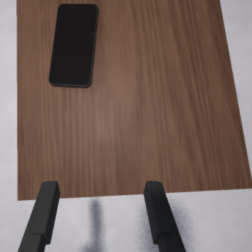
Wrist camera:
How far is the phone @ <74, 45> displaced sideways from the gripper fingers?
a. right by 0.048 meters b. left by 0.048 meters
b
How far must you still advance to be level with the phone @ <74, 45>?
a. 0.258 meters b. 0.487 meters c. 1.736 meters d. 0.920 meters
a
